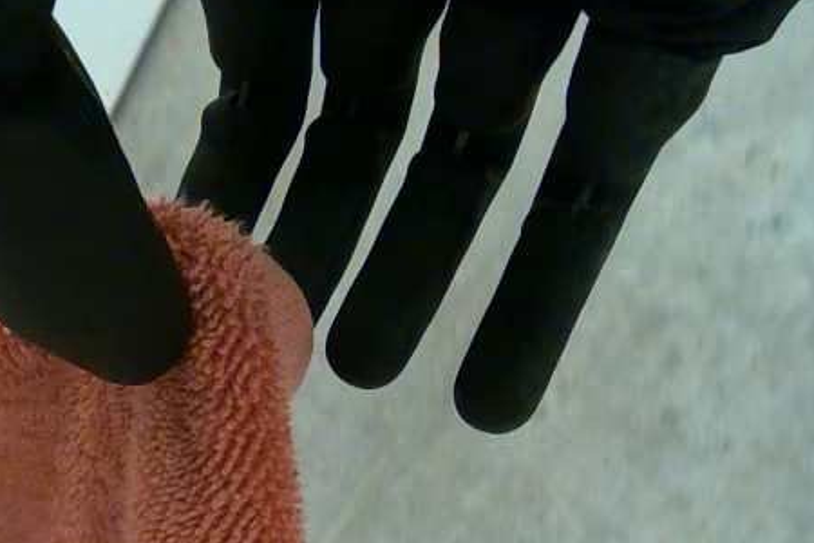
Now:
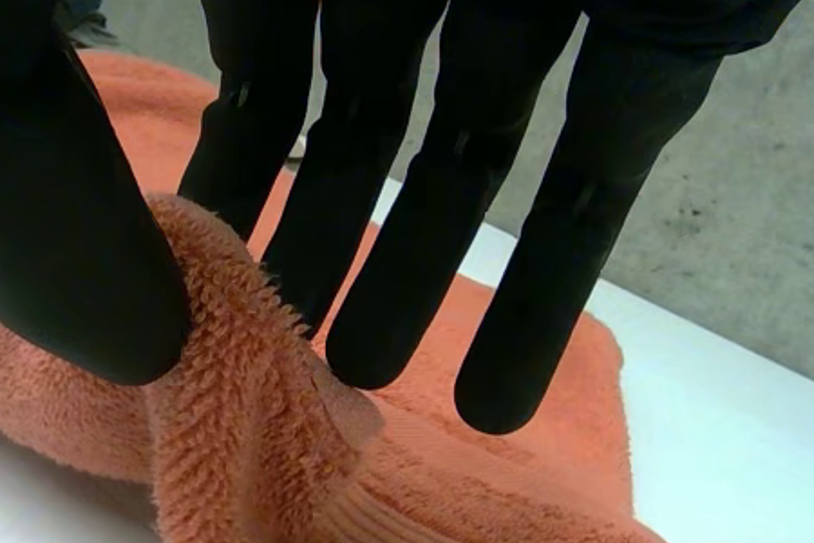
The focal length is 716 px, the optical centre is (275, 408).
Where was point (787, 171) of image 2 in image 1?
out of view
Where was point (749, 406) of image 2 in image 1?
out of view
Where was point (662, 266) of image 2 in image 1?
out of view
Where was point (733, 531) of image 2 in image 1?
out of view
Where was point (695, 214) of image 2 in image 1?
out of view
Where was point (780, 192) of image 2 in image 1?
out of view
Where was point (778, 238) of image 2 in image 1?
out of view
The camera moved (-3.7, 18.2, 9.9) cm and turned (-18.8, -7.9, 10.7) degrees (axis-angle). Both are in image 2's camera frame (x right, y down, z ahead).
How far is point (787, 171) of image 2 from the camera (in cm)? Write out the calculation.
Same point in image 1: out of view, so can't triangulate
Depth ≈ 52.3 cm
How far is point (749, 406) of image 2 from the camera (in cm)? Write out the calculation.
Same point in image 1: out of view, so can't triangulate
Depth ≈ 45.4 cm
